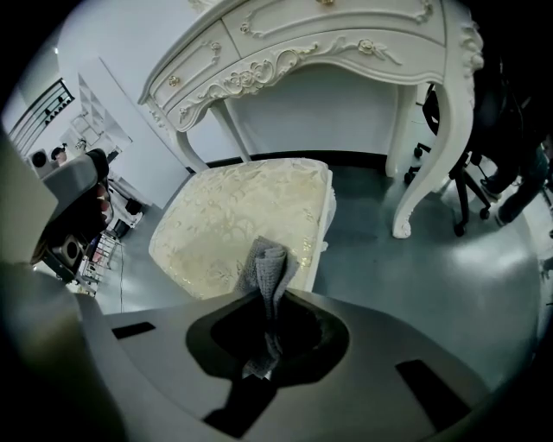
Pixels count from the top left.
What's the depth to the cushioned seat located at (229,217)? No need to be exact. Write numbers in words.
=> seventeen centimetres
How far off is point (241,249) from whoever took this picture? No need to be exact. Write numbers in words.
=> fourteen centimetres
In terms of distance to the camera, which is greater: point (387,146) or point (233,205)?
=> point (387,146)
Compute the depth of point (354,265) in camera coordinates. No need to be exact. Write numbers in words.
=> forty-six centimetres
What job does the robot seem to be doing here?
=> Probably wiping the seat.
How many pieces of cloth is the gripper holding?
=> The gripper is holding one piece of cloth.
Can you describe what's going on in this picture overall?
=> A gripper holds a bunched grey cloth over a pale, patterned cushioned seat. Behind it stands an ornate cream table with carved trim and curved legs, on a shiny grey-green floor. An office chair and someone's legs are at the right, with cluttered equipment off to the left.
